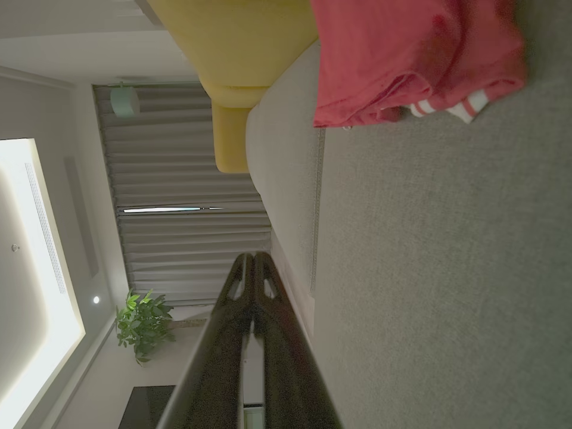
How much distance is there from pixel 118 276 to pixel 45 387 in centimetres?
158.6

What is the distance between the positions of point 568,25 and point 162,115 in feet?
12.113

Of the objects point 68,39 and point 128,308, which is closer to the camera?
point 68,39

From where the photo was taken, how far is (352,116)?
0.703 ft

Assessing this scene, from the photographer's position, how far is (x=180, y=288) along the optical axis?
3.929 metres

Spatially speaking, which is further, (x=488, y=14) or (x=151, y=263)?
(x=151, y=263)

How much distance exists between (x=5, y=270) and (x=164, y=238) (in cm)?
172.3

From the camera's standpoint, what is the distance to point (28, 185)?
2.450m

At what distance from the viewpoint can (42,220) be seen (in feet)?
8.442

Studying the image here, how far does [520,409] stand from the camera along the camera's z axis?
12.4 cm

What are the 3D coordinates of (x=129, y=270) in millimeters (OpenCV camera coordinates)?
(-2131, 762, 3744)

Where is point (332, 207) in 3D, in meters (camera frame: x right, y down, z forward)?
(0.053, -0.008, 0.351)

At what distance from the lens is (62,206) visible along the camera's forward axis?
286.3 cm

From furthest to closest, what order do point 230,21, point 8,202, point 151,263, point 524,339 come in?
point 151,263
point 8,202
point 230,21
point 524,339

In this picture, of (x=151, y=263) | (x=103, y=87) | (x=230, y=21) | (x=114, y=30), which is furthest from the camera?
(x=151, y=263)

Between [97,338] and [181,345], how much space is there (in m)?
1.116

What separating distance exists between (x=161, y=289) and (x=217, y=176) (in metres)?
1.781

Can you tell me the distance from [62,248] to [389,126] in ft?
11.514

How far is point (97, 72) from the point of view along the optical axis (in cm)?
248.4

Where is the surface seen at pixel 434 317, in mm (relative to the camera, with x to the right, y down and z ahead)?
(85, 59, 173)

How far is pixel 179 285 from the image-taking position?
391.7 cm

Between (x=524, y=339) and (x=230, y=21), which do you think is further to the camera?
(x=230, y=21)

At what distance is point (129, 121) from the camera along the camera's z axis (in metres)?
3.258
